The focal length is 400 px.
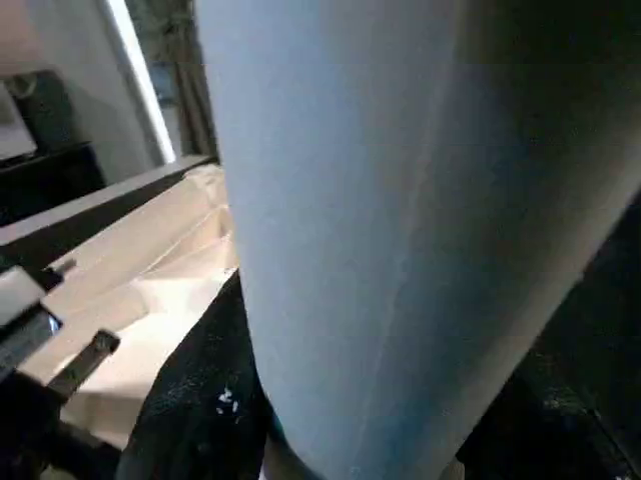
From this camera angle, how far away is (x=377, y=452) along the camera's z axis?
0.07 metres

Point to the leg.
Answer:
(400, 201)

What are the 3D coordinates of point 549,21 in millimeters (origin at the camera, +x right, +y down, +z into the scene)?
(18, -18, 31)

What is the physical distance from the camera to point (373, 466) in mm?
75

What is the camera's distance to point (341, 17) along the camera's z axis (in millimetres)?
33

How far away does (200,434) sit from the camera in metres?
0.07

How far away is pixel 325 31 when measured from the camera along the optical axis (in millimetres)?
34

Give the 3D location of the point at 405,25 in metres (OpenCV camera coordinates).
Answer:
(0.007, -0.018, 0.032)

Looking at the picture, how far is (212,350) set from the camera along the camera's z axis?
7.6 cm

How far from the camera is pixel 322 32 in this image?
0.03 metres

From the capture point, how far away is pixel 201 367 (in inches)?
2.87
